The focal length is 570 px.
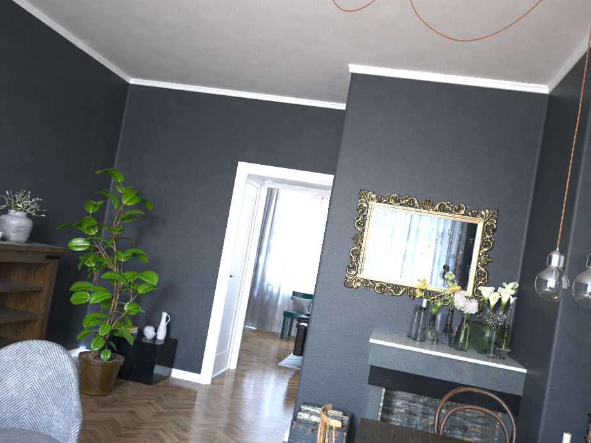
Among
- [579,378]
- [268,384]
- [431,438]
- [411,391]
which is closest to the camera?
[431,438]

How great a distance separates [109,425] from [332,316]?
1.82 meters

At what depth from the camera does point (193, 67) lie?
211 inches

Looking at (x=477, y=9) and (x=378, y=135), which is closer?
(x=477, y=9)

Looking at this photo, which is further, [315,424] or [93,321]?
[93,321]

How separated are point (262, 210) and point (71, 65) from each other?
263 cm

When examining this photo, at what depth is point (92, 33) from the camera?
490 centimetres

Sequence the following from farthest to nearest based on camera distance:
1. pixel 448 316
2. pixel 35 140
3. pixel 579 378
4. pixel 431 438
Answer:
pixel 35 140 > pixel 448 316 > pixel 579 378 > pixel 431 438

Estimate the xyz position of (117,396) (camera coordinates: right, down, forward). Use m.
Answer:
(-1.50, 1.48, 4.79)

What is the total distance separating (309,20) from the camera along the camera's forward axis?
386 cm

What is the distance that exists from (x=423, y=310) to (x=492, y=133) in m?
1.45

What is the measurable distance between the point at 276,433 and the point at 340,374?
0.73 metres

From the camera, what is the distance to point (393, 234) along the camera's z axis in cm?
440

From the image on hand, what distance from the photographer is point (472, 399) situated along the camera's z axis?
367cm

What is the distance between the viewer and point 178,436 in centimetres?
408

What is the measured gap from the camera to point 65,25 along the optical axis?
4808 mm

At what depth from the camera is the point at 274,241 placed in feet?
34.1

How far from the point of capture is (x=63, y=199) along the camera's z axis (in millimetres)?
5302

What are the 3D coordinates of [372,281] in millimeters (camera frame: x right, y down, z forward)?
(595, 459, 4393)

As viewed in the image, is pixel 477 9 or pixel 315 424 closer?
pixel 477 9

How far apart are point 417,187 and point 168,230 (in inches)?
109

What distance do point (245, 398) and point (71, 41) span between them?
3.62 m

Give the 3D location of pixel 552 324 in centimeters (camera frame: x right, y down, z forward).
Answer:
(144, 58, 321)
